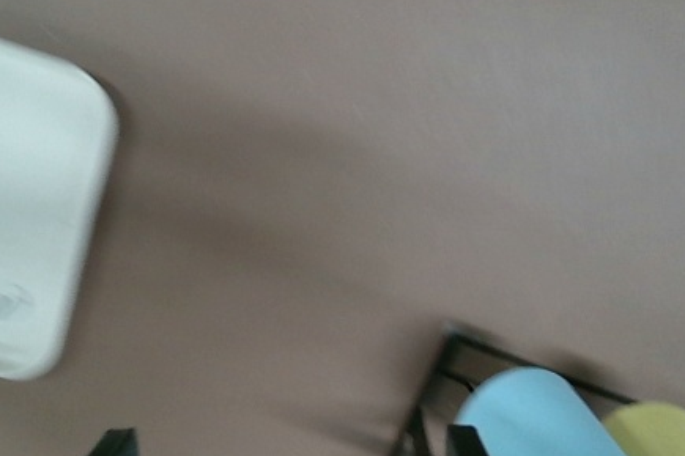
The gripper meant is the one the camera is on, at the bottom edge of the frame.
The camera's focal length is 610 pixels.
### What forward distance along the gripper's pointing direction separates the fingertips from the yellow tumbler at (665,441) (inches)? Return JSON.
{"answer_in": 5.5}

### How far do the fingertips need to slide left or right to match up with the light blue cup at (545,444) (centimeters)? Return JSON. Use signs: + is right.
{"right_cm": 11.4}

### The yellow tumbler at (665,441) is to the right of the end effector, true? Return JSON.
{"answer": true}

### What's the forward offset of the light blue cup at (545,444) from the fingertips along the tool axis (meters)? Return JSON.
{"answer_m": 0.128}

